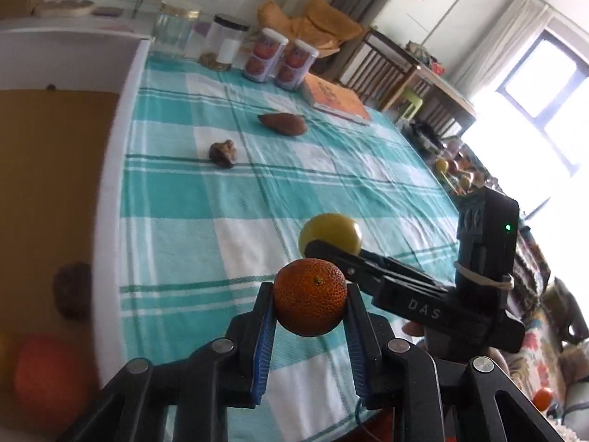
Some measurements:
- If a depth map placed the brown oblong fruit at (283, 124) at the distance where the small orange at (309, 297) really is, would the mapped distance for the brown oblong fruit at (283, 124) be too low or too high?
= too low
- If the brown oblong fruit at (283, 124) and the small orange at (309, 297) were lined up directly in front of the lens without changing how far each is from it, which would stay fully visible, the small orange at (309, 297) or the brown oblong fruit at (283, 124)?
= the small orange
- Calling sorted(objects, key=lambda o: o.y) on pixel coordinates with y pointing down, which is first, the brown oblong fruit at (283, 124) or the small orange at (309, 297)?
= the brown oblong fruit
- If you spun the picture half a turn, which of the brown oblong fruit at (283, 124) or the small orange at (309, 297) would sit higher in the frame?
= the small orange
